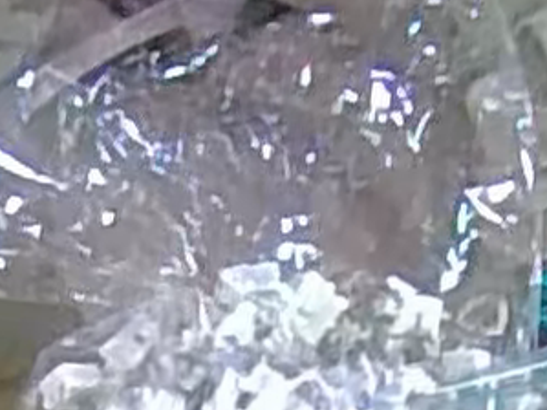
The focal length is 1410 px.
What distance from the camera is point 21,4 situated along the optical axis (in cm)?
146.9

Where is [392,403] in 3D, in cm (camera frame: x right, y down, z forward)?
(4.7, 7.9, 55.8)

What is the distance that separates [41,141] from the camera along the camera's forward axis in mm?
600

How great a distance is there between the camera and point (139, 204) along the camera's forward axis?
1.921 feet

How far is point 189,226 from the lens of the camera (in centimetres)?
58.7

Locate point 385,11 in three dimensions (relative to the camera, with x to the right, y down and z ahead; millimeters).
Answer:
(46, -79, 581)

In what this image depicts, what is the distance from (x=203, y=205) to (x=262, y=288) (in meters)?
0.041

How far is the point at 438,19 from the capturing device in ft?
1.879

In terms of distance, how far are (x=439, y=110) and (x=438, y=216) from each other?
0.146 ft

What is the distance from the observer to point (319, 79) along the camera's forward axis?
23.18 inches

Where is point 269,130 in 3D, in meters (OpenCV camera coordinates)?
(-0.002, -0.031, 0.599)

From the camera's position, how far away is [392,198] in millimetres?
602

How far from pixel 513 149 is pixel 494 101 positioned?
0.021 meters

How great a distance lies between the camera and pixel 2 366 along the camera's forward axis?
4.826ft

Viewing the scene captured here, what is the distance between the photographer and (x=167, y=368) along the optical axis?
570 millimetres

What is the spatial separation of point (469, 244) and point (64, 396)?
182 mm

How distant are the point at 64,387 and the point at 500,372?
0.575 feet

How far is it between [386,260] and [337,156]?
0.051 m
